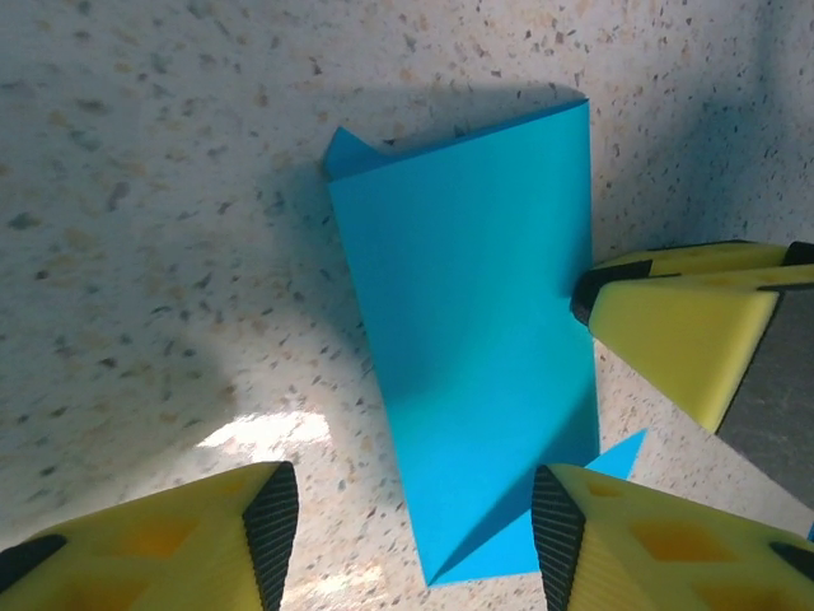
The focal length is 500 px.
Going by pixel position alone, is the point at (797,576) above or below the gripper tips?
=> below
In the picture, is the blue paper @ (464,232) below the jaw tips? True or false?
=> false
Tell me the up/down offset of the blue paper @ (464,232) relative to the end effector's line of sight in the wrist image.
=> up by 1.3 inches
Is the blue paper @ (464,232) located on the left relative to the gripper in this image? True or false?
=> false
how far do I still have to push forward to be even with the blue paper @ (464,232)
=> 1.9 inches
